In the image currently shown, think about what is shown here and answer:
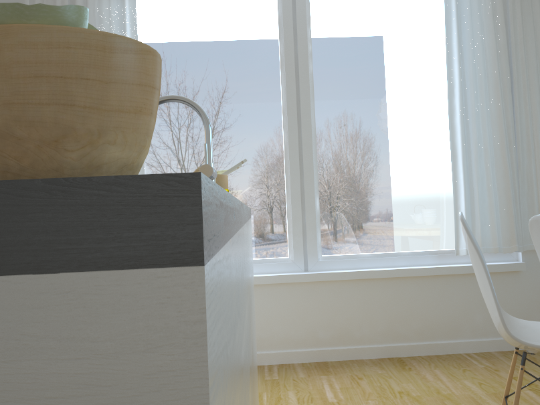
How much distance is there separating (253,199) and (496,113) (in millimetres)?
1615

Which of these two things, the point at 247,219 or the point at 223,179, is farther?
the point at 223,179

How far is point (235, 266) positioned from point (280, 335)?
124 inches

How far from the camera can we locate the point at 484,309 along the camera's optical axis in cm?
370

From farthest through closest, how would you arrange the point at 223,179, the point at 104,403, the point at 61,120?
the point at 223,179 → the point at 61,120 → the point at 104,403

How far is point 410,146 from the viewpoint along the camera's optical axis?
380cm

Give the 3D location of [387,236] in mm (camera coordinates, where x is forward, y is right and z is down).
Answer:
(3788, 756, 218)

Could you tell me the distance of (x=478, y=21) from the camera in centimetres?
365

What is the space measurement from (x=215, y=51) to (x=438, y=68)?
145 centimetres

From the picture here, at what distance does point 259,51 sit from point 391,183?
3.95 ft

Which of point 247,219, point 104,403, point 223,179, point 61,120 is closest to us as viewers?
point 104,403

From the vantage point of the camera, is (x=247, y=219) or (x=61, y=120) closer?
(x=61, y=120)

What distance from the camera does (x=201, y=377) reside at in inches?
9.9

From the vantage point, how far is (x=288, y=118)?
3753 millimetres

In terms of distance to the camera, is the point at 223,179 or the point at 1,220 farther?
the point at 223,179

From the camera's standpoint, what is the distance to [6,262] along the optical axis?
251mm

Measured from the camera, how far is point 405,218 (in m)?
3.79

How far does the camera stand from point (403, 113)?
12.5ft

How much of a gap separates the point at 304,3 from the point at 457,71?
1064 millimetres

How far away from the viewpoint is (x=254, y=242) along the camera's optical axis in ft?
12.4

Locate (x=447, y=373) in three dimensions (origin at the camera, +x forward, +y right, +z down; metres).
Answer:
(3.28, 0.98, 0.94)

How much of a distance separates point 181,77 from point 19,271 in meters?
3.65

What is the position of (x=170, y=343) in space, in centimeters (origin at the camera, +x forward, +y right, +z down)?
(25, -4, 6)
